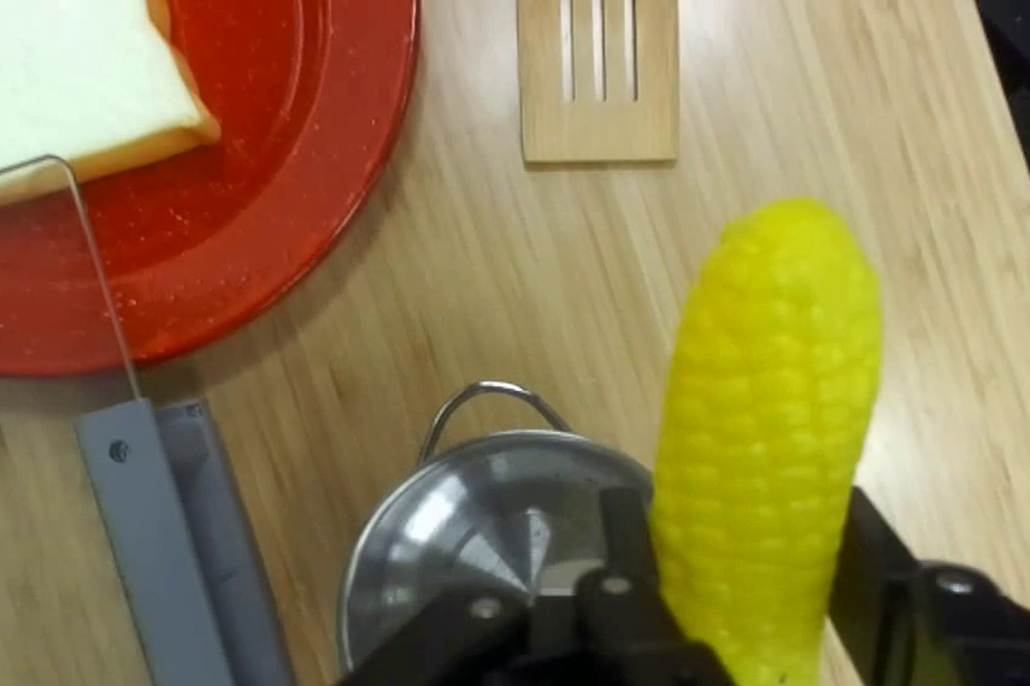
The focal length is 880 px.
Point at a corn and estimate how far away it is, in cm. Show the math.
Pixel: (766, 444)
Opposite edges: (658, 439), (854, 479)
Span in pixels = sqrt((854 - 658)**2 + (479 - 439)**2) = 200 px
Real span ~ 3.3 cm
Depth = focal length * real span / span in pixels = 880 * 3.3 / 200 = 14.5 cm
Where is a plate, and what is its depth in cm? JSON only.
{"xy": [292, 194], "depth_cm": 30.8}
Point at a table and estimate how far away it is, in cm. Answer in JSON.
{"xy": [484, 277], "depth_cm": 32.5}
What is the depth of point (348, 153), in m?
0.306
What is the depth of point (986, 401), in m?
0.333
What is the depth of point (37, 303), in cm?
30.6
